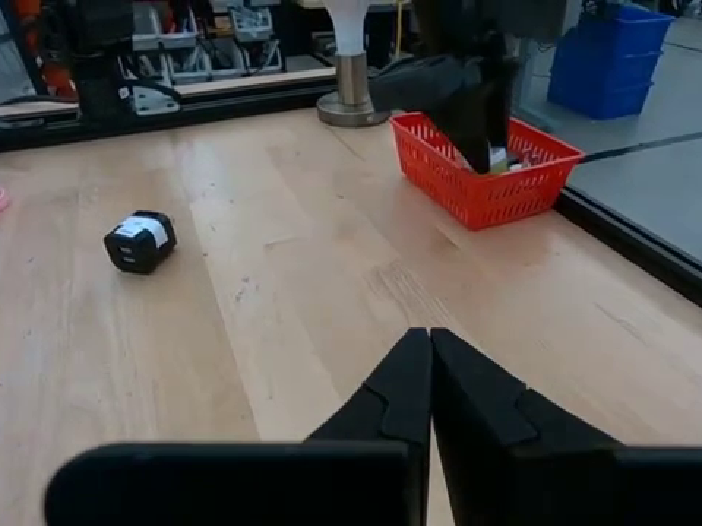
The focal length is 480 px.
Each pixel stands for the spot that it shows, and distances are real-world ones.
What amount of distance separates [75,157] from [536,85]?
3.383 m

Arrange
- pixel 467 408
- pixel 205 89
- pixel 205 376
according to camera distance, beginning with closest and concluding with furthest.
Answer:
pixel 467 408 < pixel 205 376 < pixel 205 89

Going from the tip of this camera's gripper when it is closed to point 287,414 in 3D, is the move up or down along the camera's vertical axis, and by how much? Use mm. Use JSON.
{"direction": "down", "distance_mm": 63}

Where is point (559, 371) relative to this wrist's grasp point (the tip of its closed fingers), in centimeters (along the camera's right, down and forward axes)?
(10.6, 4.6, 16.3)

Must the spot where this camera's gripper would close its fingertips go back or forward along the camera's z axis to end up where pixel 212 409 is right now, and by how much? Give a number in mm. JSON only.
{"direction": "forward", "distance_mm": 154}

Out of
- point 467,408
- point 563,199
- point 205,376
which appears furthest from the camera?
point 563,199

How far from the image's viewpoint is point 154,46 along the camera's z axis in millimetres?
1950

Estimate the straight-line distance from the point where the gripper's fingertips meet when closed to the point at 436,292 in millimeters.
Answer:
230

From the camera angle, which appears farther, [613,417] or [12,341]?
[12,341]

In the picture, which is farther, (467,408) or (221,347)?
(221,347)

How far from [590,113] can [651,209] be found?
1.161 metres

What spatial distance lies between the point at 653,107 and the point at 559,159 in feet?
11.075

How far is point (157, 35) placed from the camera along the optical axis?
1.928m

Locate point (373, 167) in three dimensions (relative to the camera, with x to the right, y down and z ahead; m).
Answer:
(0.025, -0.102, 0.503)

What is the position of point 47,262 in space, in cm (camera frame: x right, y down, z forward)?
(-23.5, -0.1, 38.1)

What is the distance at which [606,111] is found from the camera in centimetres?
284.0

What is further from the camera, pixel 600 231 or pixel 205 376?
pixel 600 231

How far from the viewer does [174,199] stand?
1.505 ft

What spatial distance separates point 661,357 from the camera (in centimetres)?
27.5

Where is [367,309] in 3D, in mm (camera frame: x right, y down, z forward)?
(12, 31, 323)

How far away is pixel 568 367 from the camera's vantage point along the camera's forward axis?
0.895 ft

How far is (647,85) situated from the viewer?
283.0 centimetres

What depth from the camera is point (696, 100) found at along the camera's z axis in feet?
10.196

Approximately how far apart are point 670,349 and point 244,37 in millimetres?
2107

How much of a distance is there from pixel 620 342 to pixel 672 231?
1956 mm

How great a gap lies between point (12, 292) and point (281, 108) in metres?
0.405

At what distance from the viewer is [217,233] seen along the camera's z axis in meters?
0.408
